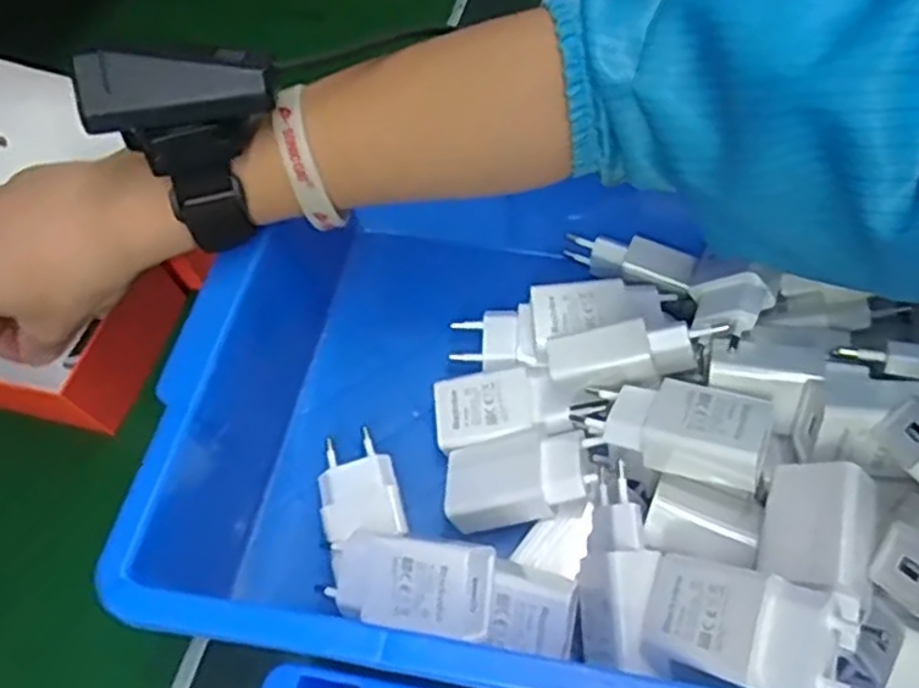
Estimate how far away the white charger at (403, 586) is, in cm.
32.3
